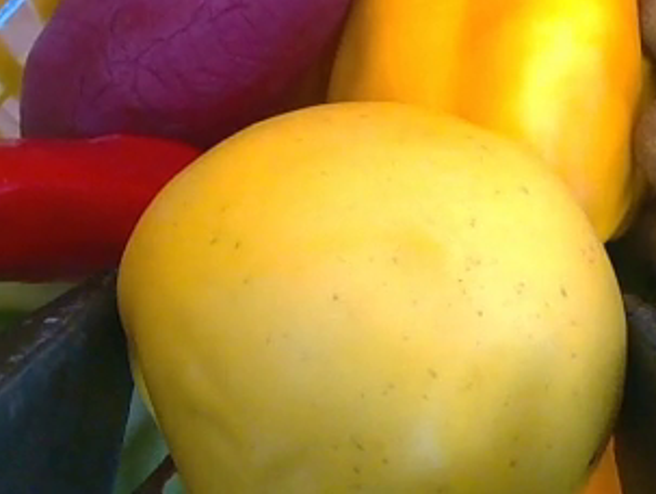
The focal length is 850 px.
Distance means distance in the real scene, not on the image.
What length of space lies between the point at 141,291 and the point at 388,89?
76mm

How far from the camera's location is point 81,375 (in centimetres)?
12.0

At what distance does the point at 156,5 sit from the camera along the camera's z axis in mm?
158

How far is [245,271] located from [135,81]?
71 millimetres

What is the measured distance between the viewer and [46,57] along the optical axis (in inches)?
6.51

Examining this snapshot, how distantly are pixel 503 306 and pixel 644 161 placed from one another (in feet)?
0.21

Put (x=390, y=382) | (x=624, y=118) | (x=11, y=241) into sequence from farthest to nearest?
(x=624, y=118) > (x=11, y=241) > (x=390, y=382)

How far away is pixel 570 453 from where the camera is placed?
110 mm

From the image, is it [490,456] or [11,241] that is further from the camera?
[11,241]

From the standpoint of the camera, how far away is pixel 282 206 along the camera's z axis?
0.11 metres

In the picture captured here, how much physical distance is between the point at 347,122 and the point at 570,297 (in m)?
0.04

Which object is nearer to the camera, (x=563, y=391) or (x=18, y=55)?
(x=563, y=391)

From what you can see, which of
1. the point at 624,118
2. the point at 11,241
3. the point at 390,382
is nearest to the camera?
the point at 390,382

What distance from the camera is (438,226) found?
10.5cm

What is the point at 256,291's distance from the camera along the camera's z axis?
0.336ft

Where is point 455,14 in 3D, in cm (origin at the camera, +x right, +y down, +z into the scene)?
(2.5, -4.6, 16.3)

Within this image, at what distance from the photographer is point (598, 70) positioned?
155 millimetres

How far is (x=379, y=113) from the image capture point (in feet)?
0.39

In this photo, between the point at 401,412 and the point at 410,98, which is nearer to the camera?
the point at 401,412

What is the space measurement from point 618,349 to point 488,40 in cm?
6.7

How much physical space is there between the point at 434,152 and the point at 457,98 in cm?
5.1

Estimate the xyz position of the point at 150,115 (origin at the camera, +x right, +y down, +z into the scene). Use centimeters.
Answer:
(-3.4, -2.5, 16.3)

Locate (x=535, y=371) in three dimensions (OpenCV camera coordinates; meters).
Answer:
(0.026, 0.015, 0.105)
